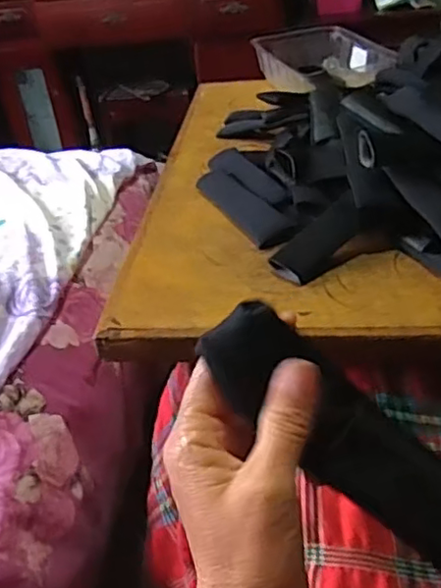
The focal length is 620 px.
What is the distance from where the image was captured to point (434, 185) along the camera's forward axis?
62.4 centimetres

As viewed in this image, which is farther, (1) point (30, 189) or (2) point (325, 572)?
(1) point (30, 189)

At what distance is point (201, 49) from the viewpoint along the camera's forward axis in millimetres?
1982

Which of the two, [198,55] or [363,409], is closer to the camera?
[363,409]

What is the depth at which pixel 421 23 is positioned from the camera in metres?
1.885

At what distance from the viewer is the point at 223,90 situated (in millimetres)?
1122

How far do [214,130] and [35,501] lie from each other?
1.969 ft

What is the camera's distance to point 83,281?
0.933 m

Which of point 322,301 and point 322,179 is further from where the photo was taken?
point 322,179

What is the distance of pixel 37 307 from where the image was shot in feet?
2.735

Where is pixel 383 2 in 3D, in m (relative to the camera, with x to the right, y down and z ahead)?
(0.502, -0.898, 1.897)

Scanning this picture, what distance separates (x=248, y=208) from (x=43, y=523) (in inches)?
16.28

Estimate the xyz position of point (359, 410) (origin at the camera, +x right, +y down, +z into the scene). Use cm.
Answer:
(6.3, 5.3, 28.0)

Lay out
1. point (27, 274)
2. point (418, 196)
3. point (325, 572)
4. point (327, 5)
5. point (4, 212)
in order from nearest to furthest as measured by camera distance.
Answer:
point (325, 572) < point (418, 196) < point (27, 274) < point (4, 212) < point (327, 5)

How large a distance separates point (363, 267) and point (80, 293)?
1.474 ft

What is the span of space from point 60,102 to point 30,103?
0.117m

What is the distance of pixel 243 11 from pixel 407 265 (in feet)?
4.852

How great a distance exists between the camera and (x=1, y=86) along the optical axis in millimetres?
2224

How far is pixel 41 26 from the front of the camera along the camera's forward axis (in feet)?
6.641

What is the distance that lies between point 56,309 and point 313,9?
5.380 ft

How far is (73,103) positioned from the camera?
220.6cm

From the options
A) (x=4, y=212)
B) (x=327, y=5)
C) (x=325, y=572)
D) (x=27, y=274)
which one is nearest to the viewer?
(x=325, y=572)

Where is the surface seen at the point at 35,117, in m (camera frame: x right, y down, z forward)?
(-0.675, -0.647, 2.262)
